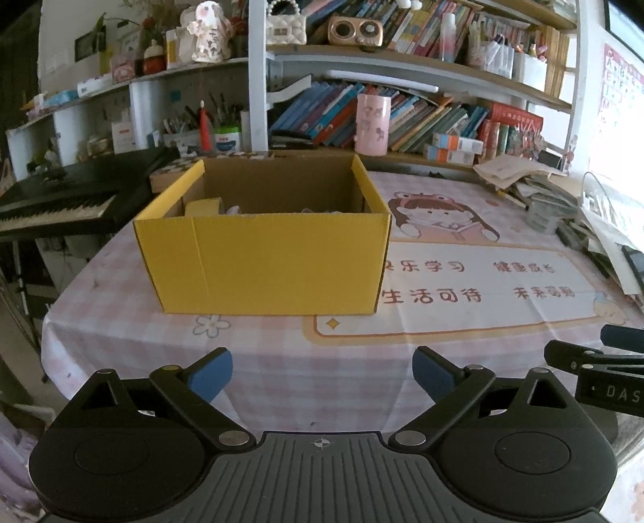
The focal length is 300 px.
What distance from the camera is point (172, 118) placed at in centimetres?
87.1

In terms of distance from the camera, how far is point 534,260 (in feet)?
1.428

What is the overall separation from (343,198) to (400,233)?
0.359 feet

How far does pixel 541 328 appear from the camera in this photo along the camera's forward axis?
304 millimetres

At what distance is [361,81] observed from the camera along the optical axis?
684mm

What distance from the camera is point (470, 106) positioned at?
73.7 centimetres

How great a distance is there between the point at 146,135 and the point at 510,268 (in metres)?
1.052

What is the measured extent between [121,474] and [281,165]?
43.1cm

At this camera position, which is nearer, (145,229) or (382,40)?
(145,229)

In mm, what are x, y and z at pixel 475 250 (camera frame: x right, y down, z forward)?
(247, -43, 444)

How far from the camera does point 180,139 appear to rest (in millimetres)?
814

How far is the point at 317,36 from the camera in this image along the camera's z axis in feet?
1.933

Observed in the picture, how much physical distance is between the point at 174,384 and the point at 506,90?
1.034 m

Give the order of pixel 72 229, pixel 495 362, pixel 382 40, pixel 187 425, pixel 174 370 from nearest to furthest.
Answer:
1. pixel 187 425
2. pixel 174 370
3. pixel 495 362
4. pixel 72 229
5. pixel 382 40

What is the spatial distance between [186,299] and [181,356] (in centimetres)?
6.1

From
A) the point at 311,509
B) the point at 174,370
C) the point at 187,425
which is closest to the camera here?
the point at 311,509

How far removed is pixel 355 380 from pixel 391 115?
725 millimetres

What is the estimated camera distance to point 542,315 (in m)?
0.324

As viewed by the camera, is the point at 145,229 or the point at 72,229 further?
the point at 72,229

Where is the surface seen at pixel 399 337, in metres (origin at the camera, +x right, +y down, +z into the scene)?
(0.077, 0.062, 0.297)

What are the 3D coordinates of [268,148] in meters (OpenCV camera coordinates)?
(-0.149, -0.348, 0.751)

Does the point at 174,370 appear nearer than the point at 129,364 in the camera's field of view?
Yes

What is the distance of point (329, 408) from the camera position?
329 mm
